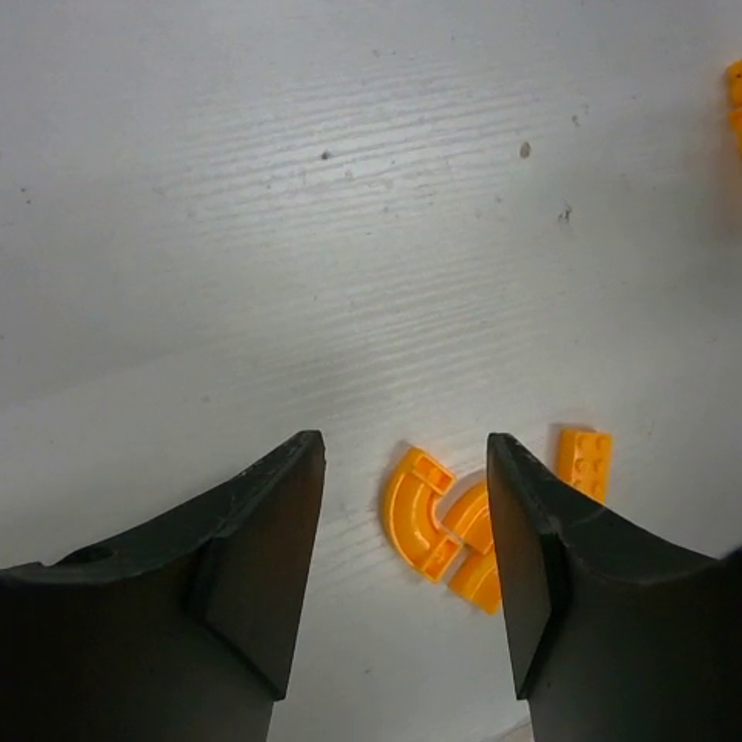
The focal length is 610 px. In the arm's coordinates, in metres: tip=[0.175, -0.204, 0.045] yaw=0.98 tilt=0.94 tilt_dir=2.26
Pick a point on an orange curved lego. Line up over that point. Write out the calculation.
Orange curved lego: at (421, 479)
Going straight down, the gripper lands at: (367, 430)
Gap right in the image ≈ 0.016 m
Gap up in the image ≈ -0.015 m
Image right, in the arm's axes = (cos(yaw), sin(yaw)) = (cos(0.98), sin(0.98)) = (0.557, 0.830)
Image up, in the arm's axes = (-sin(yaw), cos(yaw)) = (-0.830, 0.557)
Move = gap right × image right + gap up × image up = 0.016 × (0.557, 0.830) + (-0.015) × (-0.830, 0.557) = (0.021, 0.005) m
New position = tip + move = (0.175, -0.204) + (0.021, 0.005) = (0.196, -0.199) m
Length of the move = √(0.021² + 0.005²) = 0.022 m
Lined up before the move (within 0.02 m)? 0.022 ≥ 0.02, so no
